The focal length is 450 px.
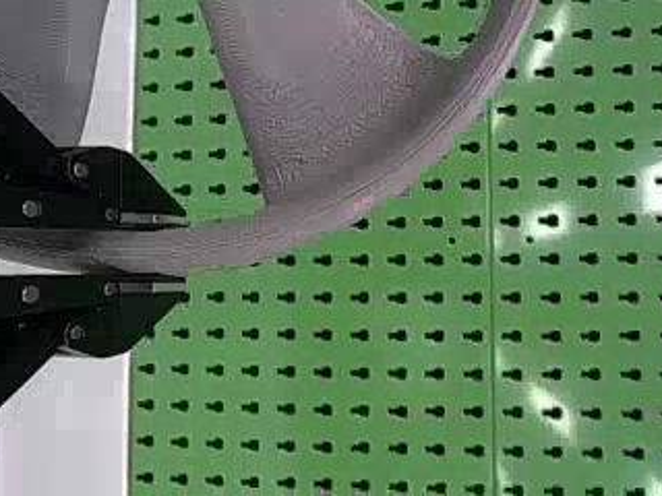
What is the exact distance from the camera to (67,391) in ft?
1.726

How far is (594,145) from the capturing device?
0.560 metres

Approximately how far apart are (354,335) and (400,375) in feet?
0.266

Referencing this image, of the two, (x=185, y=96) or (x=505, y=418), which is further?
(x=185, y=96)

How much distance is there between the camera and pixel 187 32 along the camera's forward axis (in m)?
0.654

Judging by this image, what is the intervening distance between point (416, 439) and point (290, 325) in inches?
8.83

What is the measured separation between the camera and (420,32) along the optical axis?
0.600 metres

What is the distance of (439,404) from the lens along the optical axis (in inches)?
22.50

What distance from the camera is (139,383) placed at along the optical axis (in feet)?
2.098

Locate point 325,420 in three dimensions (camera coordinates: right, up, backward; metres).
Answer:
(-0.006, -0.231, -0.596)

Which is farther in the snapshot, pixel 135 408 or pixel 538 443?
pixel 135 408

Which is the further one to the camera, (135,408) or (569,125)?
(135,408)

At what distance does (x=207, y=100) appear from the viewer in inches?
25.36

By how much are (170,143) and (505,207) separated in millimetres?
471

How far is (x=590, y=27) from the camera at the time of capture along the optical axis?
56.6cm

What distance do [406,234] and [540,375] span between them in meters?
0.252

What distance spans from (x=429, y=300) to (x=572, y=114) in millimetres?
309

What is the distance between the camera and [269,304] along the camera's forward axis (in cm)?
61.6

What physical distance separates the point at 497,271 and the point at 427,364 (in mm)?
153

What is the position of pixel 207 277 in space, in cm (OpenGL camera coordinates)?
(-16.9, -4.2, -63.2)

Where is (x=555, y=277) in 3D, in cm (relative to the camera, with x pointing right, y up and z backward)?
(29.2, -3.9, -55.8)
